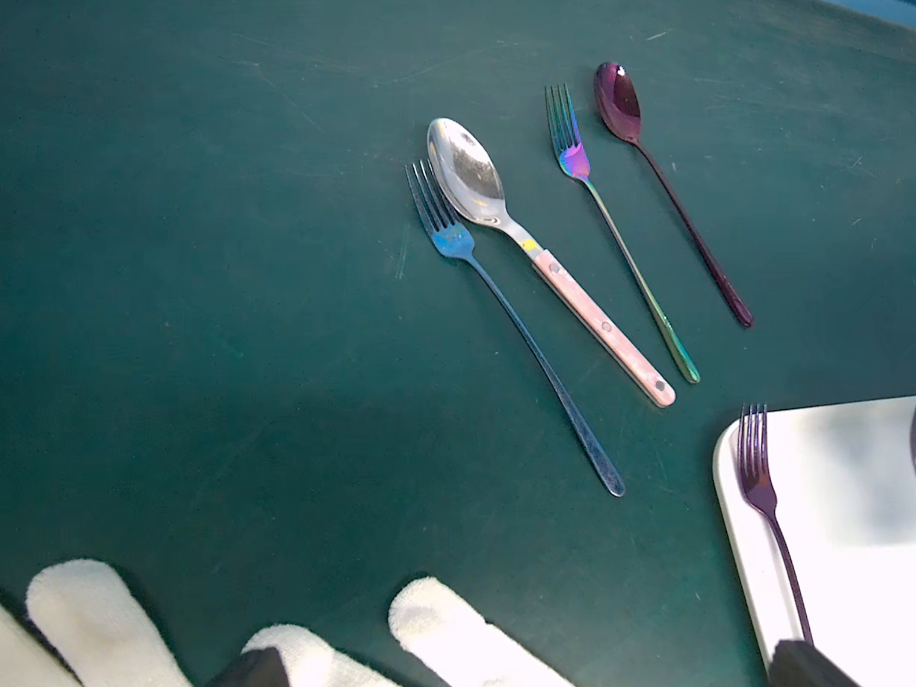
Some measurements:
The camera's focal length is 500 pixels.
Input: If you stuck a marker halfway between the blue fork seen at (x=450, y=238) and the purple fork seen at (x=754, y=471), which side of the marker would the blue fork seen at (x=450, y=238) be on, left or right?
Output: left
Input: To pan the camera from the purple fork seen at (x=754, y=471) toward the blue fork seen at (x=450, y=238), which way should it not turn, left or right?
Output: right
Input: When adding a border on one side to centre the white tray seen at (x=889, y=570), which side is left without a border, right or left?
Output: left
